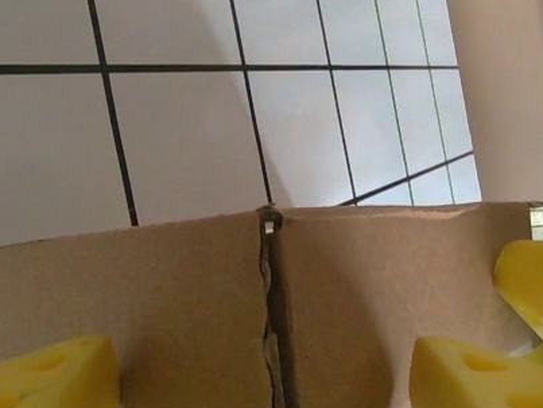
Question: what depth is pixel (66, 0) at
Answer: Along the camera's viewing axis, pixel (66, 0) is 0.220 m out.

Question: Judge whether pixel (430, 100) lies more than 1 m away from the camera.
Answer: No.

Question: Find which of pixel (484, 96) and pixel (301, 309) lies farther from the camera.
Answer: In terms of distance to the camera, between pixel (484, 96) and pixel (301, 309) the larger belongs to pixel (484, 96).

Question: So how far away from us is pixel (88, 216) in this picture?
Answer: The distance from the camera to pixel (88, 216) comes out to 0.223 m.

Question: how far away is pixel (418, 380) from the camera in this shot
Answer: In camera coordinates, pixel (418, 380) has a depth of 0.092 m.

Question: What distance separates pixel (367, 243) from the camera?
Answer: The photo places pixel (367, 243) at a depth of 0.093 m.

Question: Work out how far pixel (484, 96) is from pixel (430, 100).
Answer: Pixel (484, 96) and pixel (430, 100) are 0.146 m apart.

